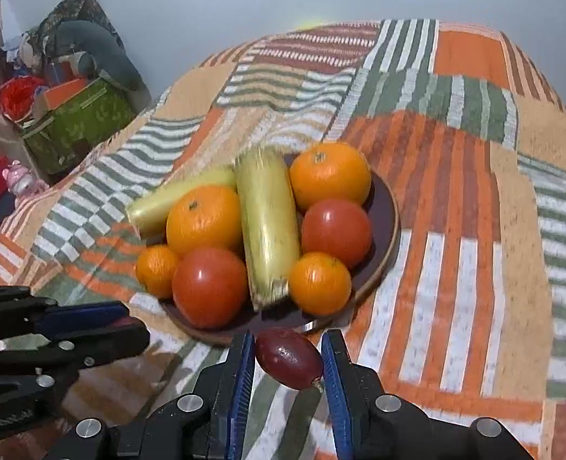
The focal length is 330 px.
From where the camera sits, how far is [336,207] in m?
0.20

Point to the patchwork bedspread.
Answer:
(484, 247)

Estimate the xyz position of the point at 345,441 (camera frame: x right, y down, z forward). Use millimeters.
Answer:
(14, 48, 64)

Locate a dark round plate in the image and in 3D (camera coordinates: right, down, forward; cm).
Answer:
(389, 220), at (7.2, -0.7, 21.8)

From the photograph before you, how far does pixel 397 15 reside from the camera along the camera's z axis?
98.0cm

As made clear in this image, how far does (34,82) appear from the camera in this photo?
1.19 m

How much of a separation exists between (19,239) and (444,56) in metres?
0.65

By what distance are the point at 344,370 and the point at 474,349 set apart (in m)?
0.11

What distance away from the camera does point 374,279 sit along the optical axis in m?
0.19

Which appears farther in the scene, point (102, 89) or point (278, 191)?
point (102, 89)

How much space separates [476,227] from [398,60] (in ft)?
1.11

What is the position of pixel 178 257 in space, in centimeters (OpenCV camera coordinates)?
(-7.3, 1.8, 22.6)

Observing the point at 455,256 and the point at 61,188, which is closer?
the point at 455,256

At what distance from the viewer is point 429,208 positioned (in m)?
0.23

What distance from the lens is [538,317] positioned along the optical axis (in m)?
0.15

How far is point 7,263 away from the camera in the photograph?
325mm

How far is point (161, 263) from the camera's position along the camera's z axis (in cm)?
21.6

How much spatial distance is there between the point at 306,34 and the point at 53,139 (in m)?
1.29

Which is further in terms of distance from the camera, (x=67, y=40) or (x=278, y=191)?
(x=67, y=40)
